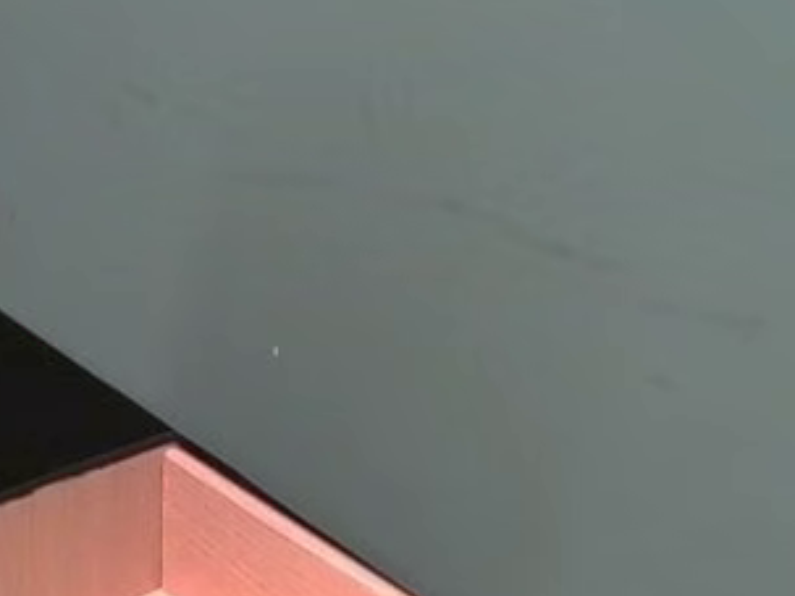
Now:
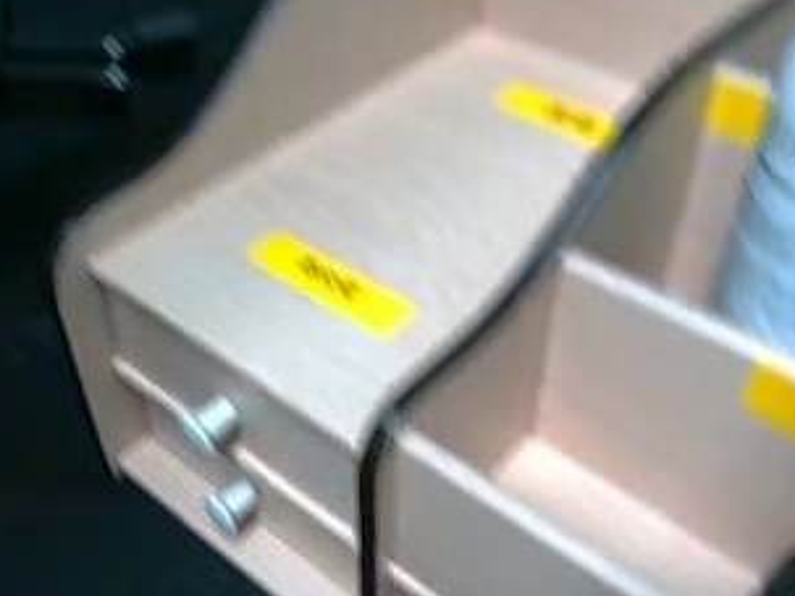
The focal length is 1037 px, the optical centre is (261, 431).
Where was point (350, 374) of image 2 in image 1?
out of view
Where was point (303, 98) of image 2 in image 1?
out of view
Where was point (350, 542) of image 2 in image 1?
out of view
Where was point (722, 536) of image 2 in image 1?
out of view
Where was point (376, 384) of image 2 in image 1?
out of view
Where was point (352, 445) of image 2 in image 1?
out of view
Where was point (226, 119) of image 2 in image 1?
out of view
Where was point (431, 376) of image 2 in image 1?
out of view
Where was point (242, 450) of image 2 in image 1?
out of view
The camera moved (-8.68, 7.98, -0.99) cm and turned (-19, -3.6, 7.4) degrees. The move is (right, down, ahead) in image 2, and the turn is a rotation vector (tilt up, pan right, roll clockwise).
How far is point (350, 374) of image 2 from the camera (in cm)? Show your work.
In image 1: out of view, so can't triangulate
Depth by eye ≈ 24.8 cm
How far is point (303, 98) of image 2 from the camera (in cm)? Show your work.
In image 1: out of view, so can't triangulate
Depth by eye ≈ 31.2 cm
